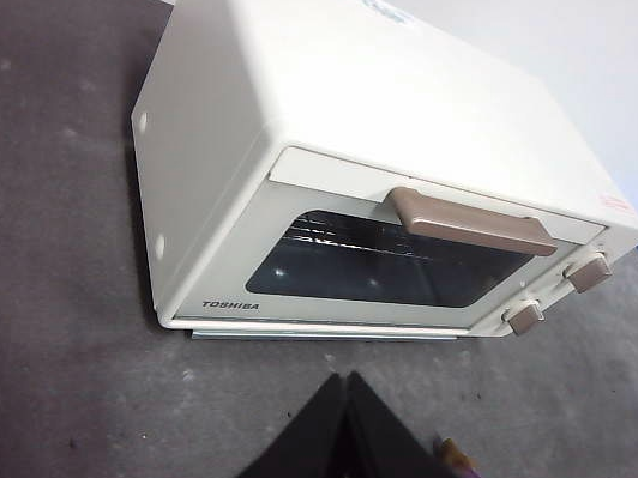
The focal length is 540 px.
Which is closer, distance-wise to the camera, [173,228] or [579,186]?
[173,228]

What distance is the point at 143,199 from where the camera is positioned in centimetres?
41.2

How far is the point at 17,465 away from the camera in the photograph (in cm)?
29.5

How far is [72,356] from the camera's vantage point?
348 millimetres

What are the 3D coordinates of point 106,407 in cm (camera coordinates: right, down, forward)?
(-13.0, 10.4, 33.8)

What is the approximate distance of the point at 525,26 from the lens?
80.4cm

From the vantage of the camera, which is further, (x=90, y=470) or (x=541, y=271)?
(x=541, y=271)

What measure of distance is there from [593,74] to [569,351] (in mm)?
515

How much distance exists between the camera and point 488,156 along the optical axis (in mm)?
356

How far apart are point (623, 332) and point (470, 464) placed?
1.505 ft

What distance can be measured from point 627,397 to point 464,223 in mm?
510

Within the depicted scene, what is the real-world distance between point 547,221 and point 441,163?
0.381ft

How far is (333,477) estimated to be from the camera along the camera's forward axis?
0.099 meters

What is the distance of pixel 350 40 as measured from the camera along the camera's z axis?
0.355m

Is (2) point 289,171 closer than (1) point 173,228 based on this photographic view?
Yes

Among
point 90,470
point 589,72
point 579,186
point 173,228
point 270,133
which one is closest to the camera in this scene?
point 270,133

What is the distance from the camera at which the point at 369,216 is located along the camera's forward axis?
32.0 centimetres

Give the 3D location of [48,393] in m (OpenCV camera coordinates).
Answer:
(-0.158, 0.091, 0.327)

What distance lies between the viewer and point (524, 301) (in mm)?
492

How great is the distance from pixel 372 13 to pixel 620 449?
0.530 meters

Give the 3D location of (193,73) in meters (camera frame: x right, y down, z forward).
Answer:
(-0.078, -0.104, 0.352)

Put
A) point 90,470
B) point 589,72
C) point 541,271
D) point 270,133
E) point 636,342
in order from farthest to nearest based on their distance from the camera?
point 589,72 > point 636,342 > point 541,271 > point 90,470 > point 270,133

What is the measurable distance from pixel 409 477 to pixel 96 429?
30.1 cm
